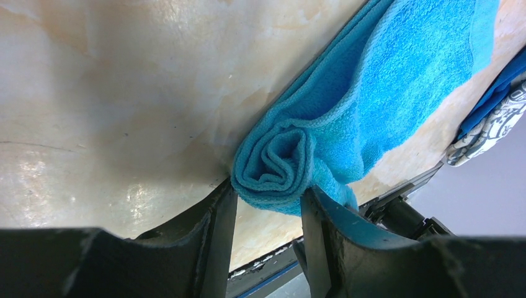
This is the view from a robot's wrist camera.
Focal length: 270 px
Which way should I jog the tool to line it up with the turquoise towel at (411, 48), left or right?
My answer: right.
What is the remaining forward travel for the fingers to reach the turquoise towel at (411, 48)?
Approx. 53 millimeters.
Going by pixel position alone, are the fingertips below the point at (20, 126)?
Yes.
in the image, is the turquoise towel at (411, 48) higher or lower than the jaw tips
In the image, the turquoise towel at (411, 48) appears higher than the jaw tips.
